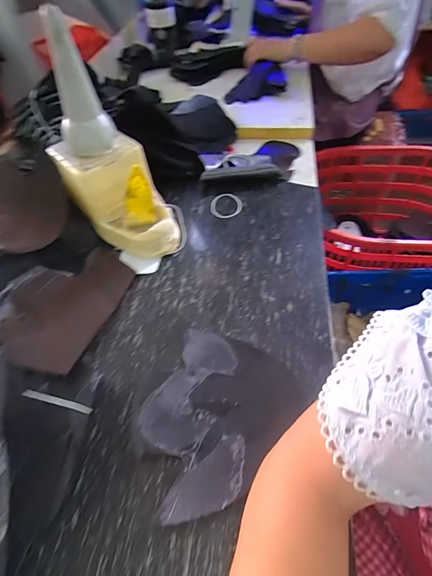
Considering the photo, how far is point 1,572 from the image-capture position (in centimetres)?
23.7

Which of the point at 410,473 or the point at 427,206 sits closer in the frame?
the point at 410,473

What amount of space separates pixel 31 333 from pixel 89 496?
0.627 ft

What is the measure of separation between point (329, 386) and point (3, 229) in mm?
435

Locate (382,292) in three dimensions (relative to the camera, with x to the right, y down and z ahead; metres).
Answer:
(0.452, 0.011, 0.857)

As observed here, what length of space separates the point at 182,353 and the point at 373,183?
3.470 feet

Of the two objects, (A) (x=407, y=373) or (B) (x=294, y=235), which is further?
(B) (x=294, y=235)

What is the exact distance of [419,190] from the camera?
110.3 cm

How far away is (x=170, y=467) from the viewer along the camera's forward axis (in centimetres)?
30.3

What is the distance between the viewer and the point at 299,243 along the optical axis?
0.466 m

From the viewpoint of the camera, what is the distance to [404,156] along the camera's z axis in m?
1.059

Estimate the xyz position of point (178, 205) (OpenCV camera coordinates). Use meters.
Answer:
(-0.065, -0.141, 0.534)

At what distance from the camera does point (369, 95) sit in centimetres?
101.4

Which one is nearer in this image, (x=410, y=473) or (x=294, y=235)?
(x=410, y=473)

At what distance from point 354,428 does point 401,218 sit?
1180 millimetres

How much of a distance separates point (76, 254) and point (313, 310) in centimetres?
35.3

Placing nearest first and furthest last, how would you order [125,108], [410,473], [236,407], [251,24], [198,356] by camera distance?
[410,473], [236,407], [198,356], [125,108], [251,24]

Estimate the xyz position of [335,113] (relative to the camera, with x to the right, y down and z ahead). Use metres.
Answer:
(0.385, -0.560, 1.007)

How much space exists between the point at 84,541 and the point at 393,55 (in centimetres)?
123.1

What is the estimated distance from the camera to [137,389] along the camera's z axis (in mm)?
350

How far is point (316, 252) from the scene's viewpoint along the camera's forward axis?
45.1 cm

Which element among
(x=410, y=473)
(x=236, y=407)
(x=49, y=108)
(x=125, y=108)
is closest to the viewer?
(x=410, y=473)

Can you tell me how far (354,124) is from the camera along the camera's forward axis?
3.468 feet
